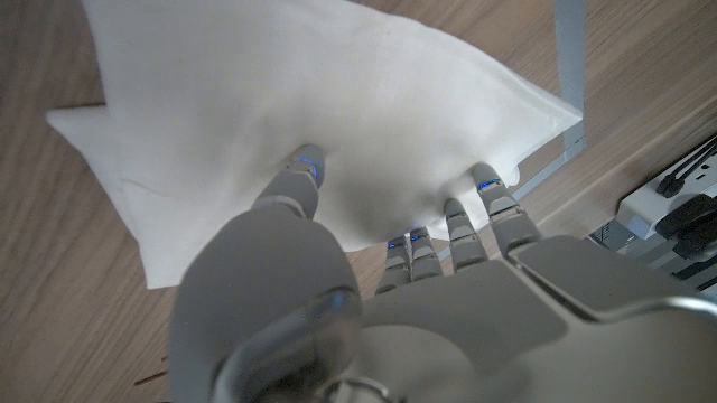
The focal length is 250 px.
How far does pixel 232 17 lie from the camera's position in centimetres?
9.7

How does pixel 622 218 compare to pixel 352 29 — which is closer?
pixel 352 29

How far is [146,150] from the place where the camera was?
11.1 centimetres

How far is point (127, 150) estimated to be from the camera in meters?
0.11

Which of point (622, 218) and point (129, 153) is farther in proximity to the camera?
point (622, 218)

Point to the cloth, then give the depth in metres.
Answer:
(315,78), 0.115 metres

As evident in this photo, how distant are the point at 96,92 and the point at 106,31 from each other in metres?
0.03

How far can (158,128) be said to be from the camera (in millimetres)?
109

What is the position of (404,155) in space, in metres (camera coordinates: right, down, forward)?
(0.028, -0.034, 0.154)

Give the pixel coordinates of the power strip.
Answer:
(671,204)

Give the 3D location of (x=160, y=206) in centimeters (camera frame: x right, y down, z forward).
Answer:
(-10.0, -0.3, 12.5)

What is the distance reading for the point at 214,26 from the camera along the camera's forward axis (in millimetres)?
97

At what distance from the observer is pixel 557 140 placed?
0.738 feet

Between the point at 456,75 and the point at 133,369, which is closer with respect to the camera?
the point at 456,75

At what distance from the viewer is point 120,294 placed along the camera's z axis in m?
0.17

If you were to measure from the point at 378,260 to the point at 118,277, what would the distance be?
0.651 feet

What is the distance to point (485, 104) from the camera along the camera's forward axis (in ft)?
0.46

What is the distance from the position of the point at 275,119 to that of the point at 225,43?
31mm

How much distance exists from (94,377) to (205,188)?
0.772ft
